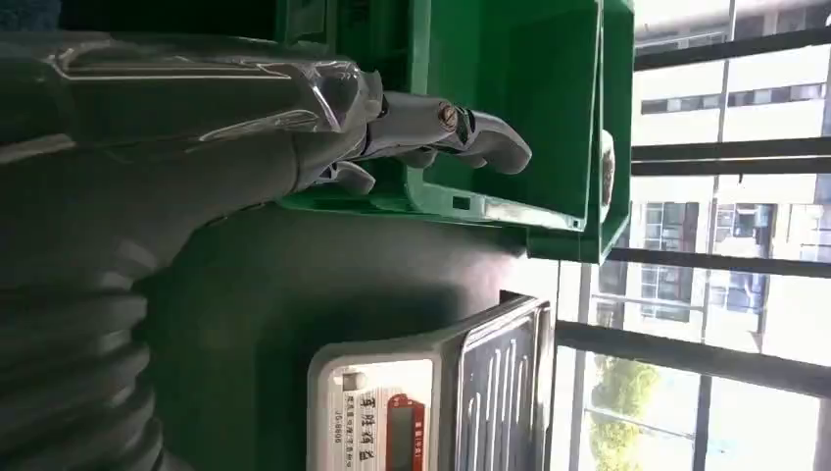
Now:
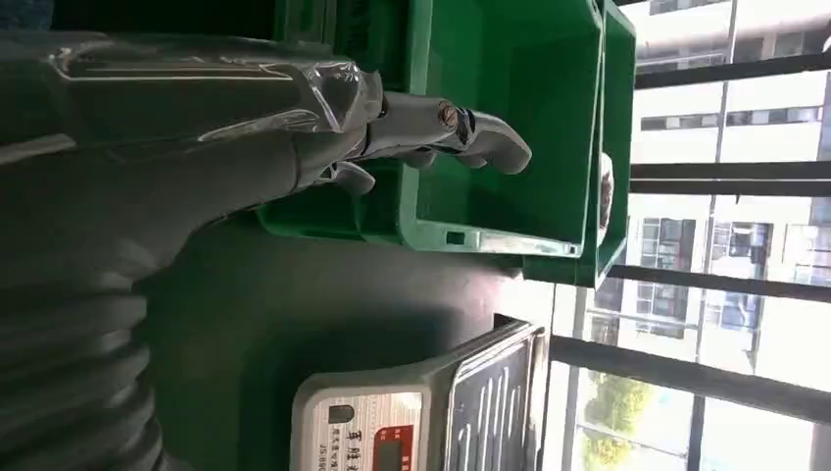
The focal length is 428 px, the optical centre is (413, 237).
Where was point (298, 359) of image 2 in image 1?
[311, 331]
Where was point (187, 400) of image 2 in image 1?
[207, 368]
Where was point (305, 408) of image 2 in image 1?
[319, 376]
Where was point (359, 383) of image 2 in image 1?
[371, 351]
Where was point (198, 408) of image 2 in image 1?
[218, 376]
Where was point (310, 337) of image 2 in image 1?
[321, 310]
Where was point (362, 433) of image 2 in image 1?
[375, 400]
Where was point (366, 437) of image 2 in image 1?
[380, 404]
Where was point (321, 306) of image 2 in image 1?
[332, 280]
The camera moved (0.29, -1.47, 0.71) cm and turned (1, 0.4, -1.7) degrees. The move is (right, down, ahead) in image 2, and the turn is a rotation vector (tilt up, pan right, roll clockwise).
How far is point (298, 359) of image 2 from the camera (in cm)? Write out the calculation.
Match in image 1: (311, 331)
Lens distortion: small
With the camera's turn undone = (311, 331) rotated by (-1, -0.4, 1.7) degrees = (305, 336)
Parallax in y = 336 - 359 = -23 px
Pixels from centre = 336 - 237 = 99 px
Depth = (focal length · move down - pixels from centre · move ahead) / parallax = (428 · (-1.47) - 99 · 0.71) / (-23) = (-629.16 - 70.29) / (-23) = -699.45 / (-23) = 30.4 cm
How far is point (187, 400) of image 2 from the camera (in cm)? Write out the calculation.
Match in image 1: (207, 368)
Lens distortion: small
With the camera's turn undone = (207, 368) rotated by (-1, -0.4, 1.7) degrees = (198, 370)
Parallax in y = 370 - 400 = -30 px
Pixels from centre = 370 - 237 = 133 px
Depth = (focal length · move down - pixels from centre · move ahead) / parallax = (428 · (-1.47) - 133 · 0.71) / (-30) = (-629.16 - 94.43) / (-30) = -723.59 / (-30) = 24.1 cm
